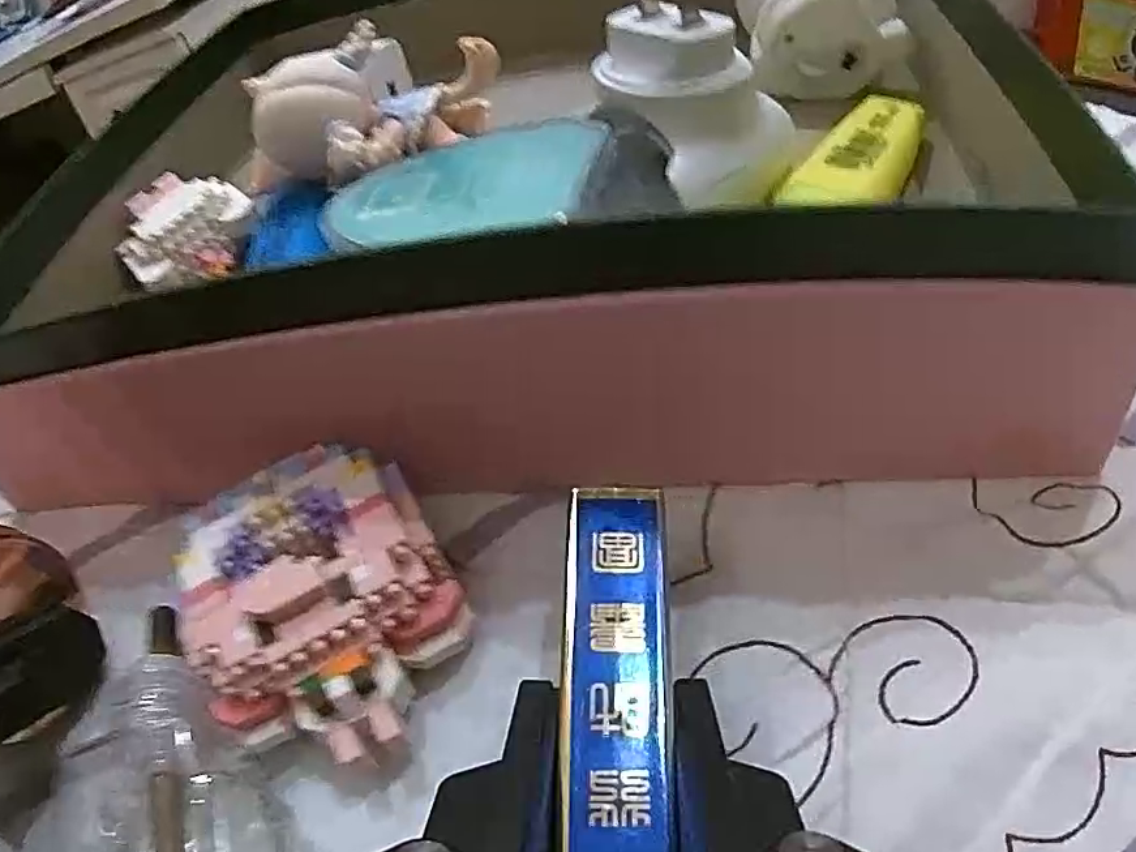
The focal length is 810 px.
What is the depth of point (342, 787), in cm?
12.9
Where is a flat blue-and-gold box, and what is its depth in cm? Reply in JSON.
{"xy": [614, 732], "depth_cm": 10.3}
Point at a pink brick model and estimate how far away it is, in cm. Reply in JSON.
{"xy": [321, 616], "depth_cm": 12.8}
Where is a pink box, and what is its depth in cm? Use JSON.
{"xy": [569, 393], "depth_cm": 13.9}
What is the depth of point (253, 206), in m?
0.22
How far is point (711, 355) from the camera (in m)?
0.13
